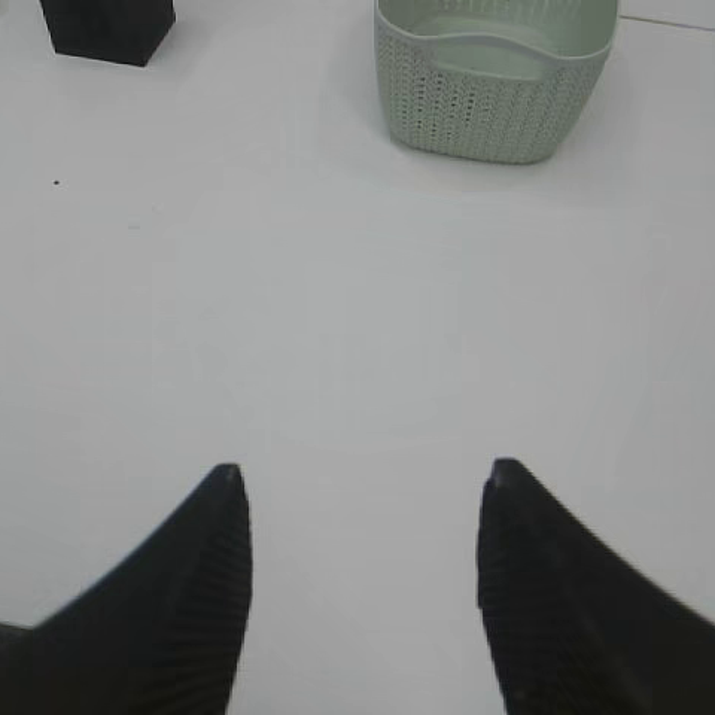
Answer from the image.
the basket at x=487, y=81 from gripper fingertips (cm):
37.5
